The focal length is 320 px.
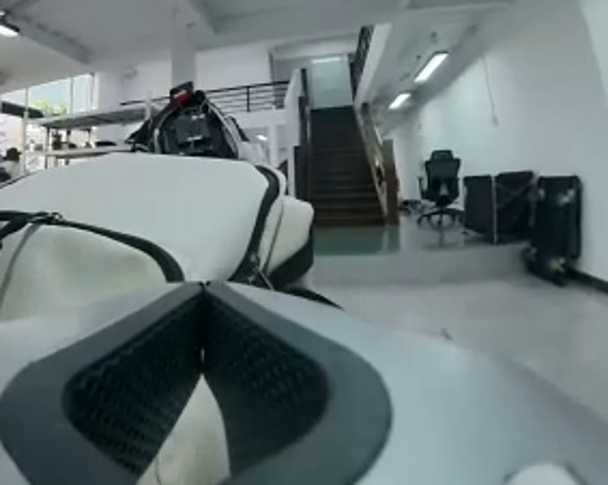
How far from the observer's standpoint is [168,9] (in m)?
2.447

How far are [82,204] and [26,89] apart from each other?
4.870 m

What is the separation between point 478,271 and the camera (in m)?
3.379

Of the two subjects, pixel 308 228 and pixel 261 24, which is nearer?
pixel 308 228

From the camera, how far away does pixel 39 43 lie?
2.239 metres

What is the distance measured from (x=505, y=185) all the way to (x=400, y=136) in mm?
2186

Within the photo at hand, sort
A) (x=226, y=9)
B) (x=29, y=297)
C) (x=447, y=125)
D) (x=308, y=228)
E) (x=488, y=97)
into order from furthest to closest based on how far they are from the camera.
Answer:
(x=447, y=125) → (x=488, y=97) → (x=226, y=9) → (x=308, y=228) → (x=29, y=297)

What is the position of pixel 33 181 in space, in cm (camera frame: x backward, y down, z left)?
(-25.0, -4.4, 26.7)

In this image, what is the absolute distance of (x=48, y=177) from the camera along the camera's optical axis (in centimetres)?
25.6

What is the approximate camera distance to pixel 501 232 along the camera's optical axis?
11.046 ft

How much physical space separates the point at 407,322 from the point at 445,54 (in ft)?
10.888

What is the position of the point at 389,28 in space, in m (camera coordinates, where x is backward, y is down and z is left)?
(-3.107, -2.225, -1.080)

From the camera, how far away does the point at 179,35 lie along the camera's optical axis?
284.5cm

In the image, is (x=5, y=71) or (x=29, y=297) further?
(x=5, y=71)

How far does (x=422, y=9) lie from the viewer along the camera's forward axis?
2.690 m

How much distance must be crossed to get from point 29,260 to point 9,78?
5.152m

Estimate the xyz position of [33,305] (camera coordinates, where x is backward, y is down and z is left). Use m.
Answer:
(-0.169, 0.054, 0.165)

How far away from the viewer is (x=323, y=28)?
283.5cm

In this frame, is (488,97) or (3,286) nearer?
(3,286)

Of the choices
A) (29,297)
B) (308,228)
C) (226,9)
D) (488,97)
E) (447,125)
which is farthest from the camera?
(447,125)

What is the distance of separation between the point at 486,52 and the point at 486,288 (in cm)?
263.0

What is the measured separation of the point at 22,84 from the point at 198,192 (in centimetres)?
498.5

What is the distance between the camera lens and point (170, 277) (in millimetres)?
180
